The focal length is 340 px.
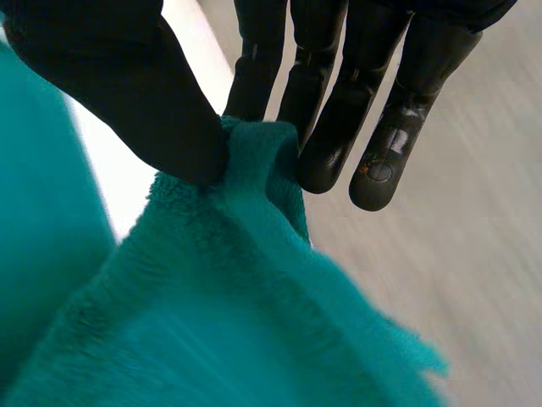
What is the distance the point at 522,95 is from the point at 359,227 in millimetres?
307

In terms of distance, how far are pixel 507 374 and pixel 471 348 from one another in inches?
2.07

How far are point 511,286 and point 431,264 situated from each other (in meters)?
0.108

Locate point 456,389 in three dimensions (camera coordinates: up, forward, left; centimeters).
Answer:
(-29.5, 51.6, -29.4)

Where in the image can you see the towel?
(255,170)

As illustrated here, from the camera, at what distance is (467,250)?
50.7 centimetres

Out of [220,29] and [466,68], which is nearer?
[466,68]

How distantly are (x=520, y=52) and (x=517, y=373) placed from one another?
18.19 inches

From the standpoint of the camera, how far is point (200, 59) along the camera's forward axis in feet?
1.968

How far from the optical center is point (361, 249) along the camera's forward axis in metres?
0.586

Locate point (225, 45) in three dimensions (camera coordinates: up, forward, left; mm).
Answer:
(339, 725, 92)

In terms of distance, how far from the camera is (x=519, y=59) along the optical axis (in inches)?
18.68

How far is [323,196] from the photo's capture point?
620mm

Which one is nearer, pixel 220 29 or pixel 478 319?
pixel 478 319

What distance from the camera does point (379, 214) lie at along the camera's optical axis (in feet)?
1.872

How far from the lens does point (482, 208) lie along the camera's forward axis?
0.498 m

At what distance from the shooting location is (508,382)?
48.3 cm
